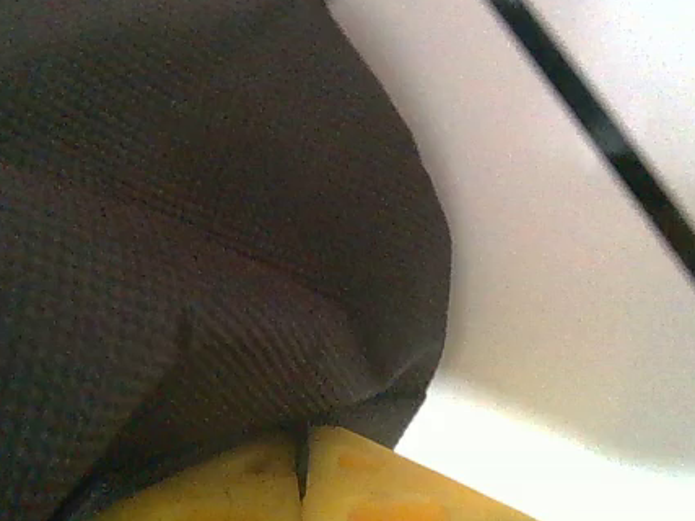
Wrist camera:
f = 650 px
Q: Is it the case that the backpack located at <12, 207> lies farther from the camera than the surface at <624, 497>?
A: no
Q: How far is the surface at <581, 238> from where the picture was taken? Answer in millimetres.
A: 86 mm
Q: What distance is there between the surface at <690, 142> and the backpack located at <12, 207>? Answer in millimetres.
A: 73 mm
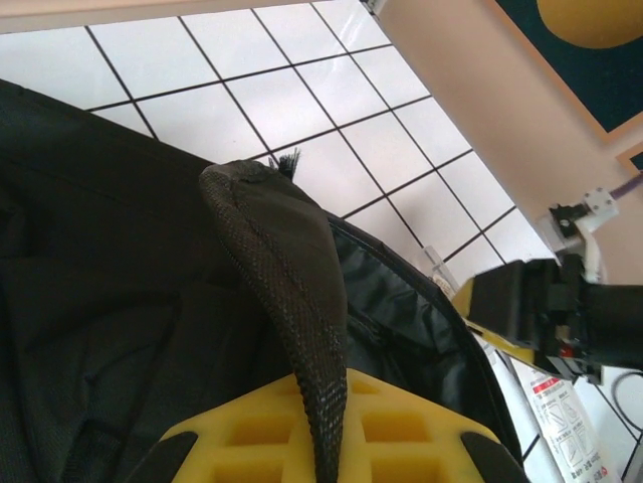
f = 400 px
Q: Is it the case that the woven strap located at <286, 261> lies farther from the camera than the surface at <87, 435>?
A: no
Q: How far is the surface at <223, 56> from where the picture was taken? Answer in millimetres.
A: 452 mm
Q: What distance is there between the woven strap located at <286, 261> and the surface at <150, 225>? Answer in millimetres.
A: 250 mm
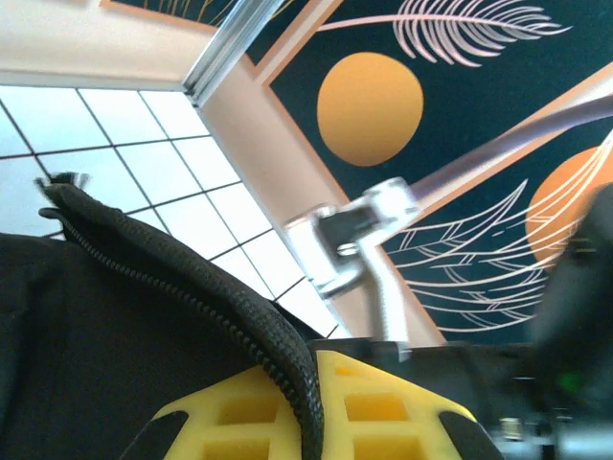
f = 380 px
Q: Is it the case that the metal clamp located at <359, 244> lies farther from the camera than the surface at <189, 276>?
A: yes
Q: How far is the surface at <551, 353> from where the picture was taken? Answer in millimetres.
A: 131 mm
Q: What distance is there between the surface at <404, 98> and the metal clamp located at <359, 244>? Answer in millimetres.
A: 487 mm
